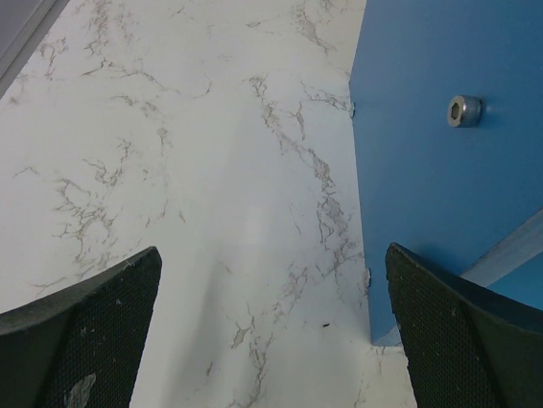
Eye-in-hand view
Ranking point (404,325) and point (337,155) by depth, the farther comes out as point (337,155).
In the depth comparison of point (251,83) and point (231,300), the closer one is point (231,300).
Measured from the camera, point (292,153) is 26.3cm away.
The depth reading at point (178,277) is 22.0cm.
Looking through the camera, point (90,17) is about 33.5cm away.
